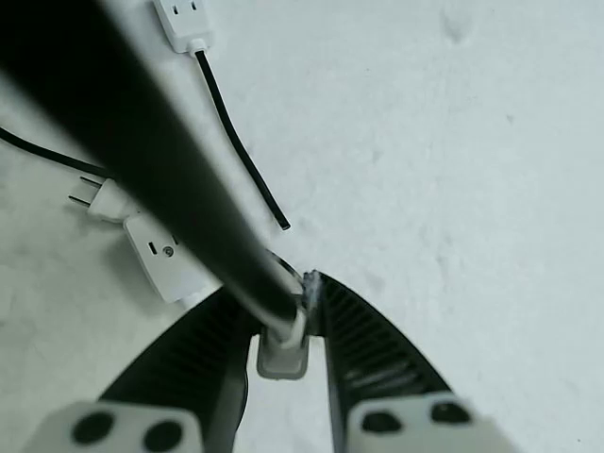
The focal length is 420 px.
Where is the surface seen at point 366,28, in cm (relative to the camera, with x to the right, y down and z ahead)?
(4.1, -14.5, 31.3)

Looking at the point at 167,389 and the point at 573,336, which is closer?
the point at 167,389

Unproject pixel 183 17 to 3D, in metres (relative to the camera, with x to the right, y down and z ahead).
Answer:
(-0.080, -0.132, 0.270)

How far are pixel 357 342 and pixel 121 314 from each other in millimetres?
171

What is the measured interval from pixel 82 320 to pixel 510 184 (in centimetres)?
27.5

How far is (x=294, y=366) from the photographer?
124 millimetres

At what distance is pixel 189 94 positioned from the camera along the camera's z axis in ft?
0.904

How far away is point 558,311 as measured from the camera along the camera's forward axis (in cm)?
26.6

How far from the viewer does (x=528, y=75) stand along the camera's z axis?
32.2 centimetres

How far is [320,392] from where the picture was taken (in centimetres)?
23.2

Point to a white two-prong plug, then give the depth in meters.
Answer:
(111,201), 0.235 meters

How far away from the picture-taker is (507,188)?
28.9 centimetres

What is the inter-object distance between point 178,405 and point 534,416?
0.773 ft

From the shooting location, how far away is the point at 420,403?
0.266 feet

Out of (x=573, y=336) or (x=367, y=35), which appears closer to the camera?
(x=573, y=336)

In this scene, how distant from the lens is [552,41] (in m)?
0.336

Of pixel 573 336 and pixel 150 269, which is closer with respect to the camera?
pixel 150 269

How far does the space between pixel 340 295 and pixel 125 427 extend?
0.066m
